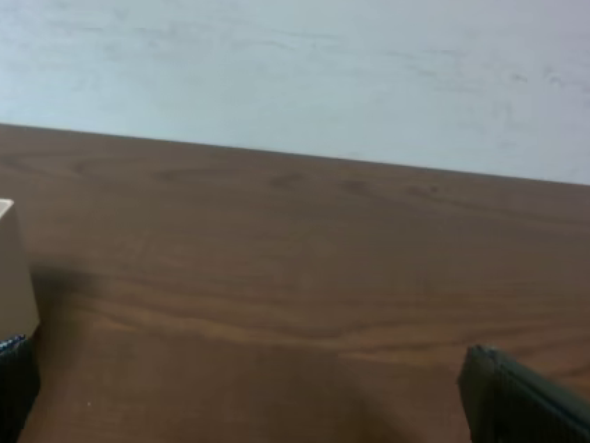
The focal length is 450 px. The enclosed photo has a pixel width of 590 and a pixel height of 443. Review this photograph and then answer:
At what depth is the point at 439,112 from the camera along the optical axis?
1.892 feet

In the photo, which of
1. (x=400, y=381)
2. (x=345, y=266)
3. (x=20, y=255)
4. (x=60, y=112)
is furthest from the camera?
(x=60, y=112)

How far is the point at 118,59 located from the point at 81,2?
0.243 ft

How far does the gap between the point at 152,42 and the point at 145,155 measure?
13.6 centimetres

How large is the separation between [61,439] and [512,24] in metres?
0.579

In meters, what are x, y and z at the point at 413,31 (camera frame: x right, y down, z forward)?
(0.133, -0.216, 0.523)

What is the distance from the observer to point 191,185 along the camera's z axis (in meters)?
0.501

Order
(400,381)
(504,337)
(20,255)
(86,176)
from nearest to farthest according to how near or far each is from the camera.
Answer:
(20,255)
(400,381)
(504,337)
(86,176)

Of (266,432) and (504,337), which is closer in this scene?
(266,432)

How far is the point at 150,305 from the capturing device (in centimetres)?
33.8

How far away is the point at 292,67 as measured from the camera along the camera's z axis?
54.0cm

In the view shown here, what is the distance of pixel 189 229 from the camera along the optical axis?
432 mm

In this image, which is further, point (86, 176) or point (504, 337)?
point (86, 176)

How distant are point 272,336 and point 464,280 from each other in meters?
0.191

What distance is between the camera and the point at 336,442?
270 mm

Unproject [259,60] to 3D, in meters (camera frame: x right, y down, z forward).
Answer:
(-0.043, -0.192, 0.532)

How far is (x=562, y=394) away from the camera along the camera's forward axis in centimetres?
7.7

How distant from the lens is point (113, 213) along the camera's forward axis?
0.435 meters

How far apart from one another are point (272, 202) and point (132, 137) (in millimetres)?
235

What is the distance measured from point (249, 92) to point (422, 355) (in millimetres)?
365

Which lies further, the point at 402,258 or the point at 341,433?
the point at 402,258

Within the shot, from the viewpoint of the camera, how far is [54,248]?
1.236ft

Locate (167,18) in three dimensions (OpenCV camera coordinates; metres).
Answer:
(-0.148, -0.235, 0.504)
